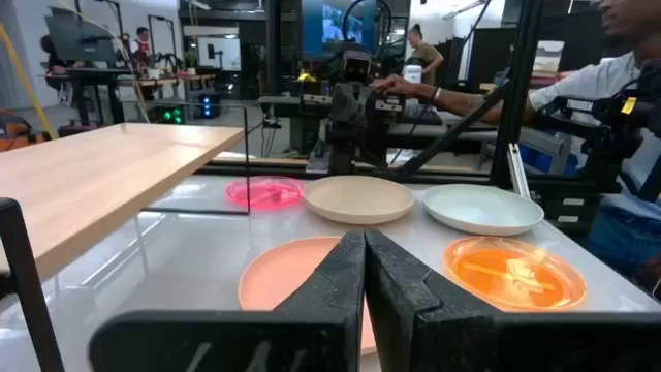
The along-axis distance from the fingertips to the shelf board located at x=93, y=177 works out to 18.6 centimetres.
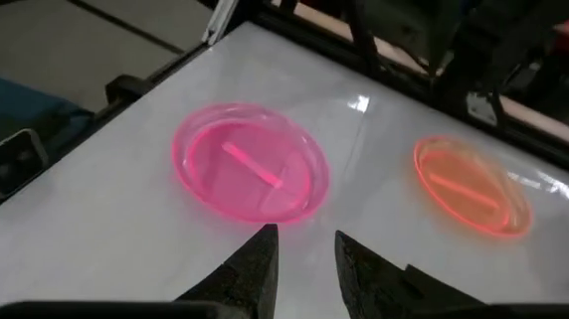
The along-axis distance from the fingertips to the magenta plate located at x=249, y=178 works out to 19.1 centimetres.
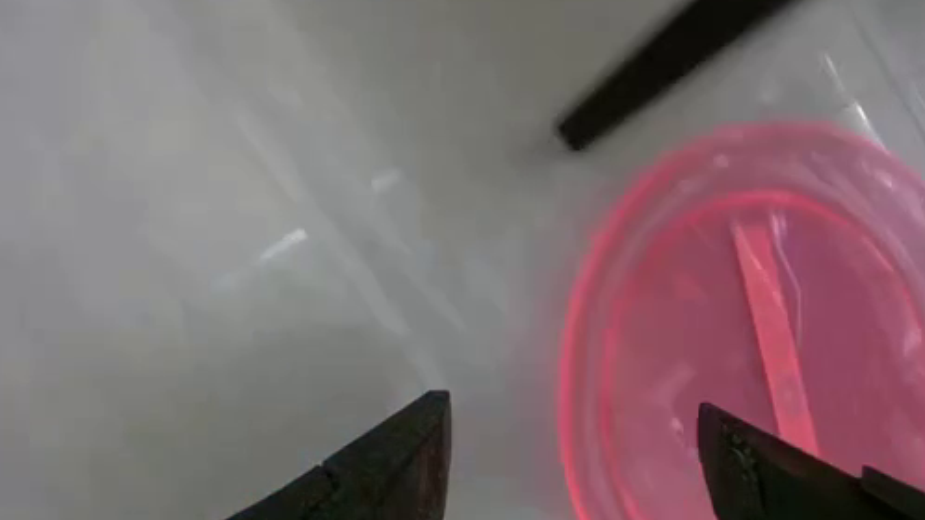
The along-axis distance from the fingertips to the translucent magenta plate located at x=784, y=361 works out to 5.8 centimetres.
